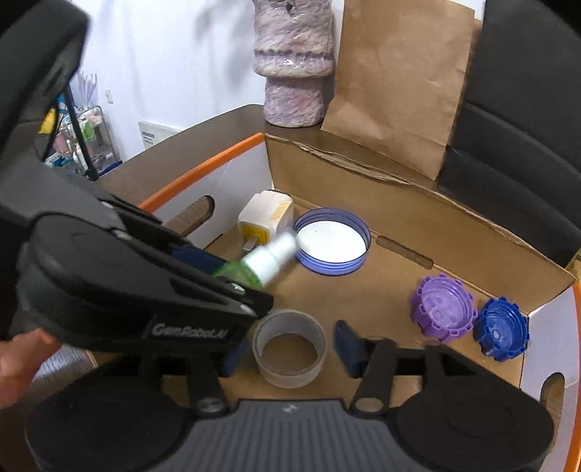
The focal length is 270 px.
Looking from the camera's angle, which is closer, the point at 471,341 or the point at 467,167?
the point at 471,341

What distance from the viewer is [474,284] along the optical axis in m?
0.210

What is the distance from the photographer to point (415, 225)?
8.50 inches

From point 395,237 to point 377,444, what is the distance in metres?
0.218

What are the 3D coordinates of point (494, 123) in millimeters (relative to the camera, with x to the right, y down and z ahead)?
(237, -162, 218)

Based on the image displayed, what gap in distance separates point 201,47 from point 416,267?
737 millimetres

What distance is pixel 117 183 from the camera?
0.327m

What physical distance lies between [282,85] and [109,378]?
17.68 inches

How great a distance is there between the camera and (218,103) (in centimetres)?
63.6

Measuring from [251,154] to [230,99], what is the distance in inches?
19.76

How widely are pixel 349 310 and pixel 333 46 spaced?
0.407 m

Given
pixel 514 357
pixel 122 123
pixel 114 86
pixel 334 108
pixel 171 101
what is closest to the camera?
pixel 514 357

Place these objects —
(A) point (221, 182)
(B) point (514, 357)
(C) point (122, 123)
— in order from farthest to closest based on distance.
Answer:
(C) point (122, 123)
(A) point (221, 182)
(B) point (514, 357)

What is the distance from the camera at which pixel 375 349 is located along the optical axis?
3.45 inches

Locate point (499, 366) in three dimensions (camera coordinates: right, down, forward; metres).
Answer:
(0.170, 0.086, 0.161)

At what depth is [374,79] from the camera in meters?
0.316

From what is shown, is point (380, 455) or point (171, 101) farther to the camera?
point (171, 101)

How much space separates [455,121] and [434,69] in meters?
0.076

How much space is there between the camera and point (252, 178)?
0.253 meters

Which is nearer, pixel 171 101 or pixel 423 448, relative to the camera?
pixel 423 448

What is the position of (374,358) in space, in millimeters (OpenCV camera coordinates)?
(27, 31, 82)

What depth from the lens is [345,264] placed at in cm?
21.7

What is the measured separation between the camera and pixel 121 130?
115.6 cm
